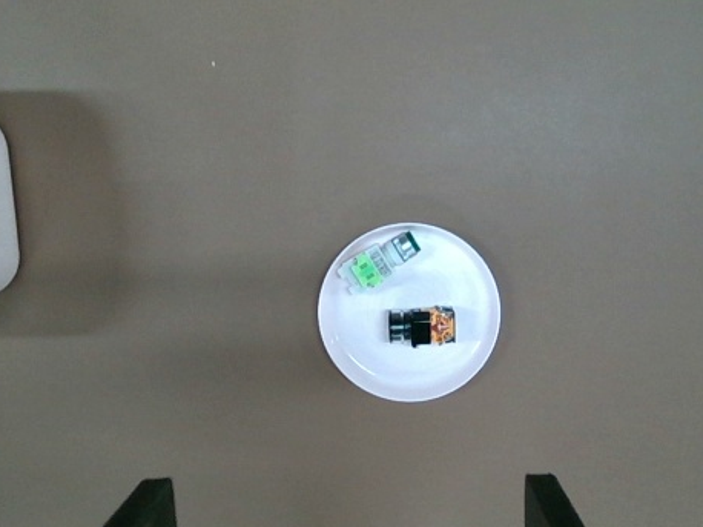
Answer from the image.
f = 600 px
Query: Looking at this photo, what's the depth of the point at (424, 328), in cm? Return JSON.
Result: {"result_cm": 58.9}
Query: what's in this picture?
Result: a round white plate on a plain grey-brown surface holds two small bottle-like items, with a white object at the left edge and two dark gripper tips at the bottom.
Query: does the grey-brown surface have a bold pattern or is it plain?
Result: it's plain
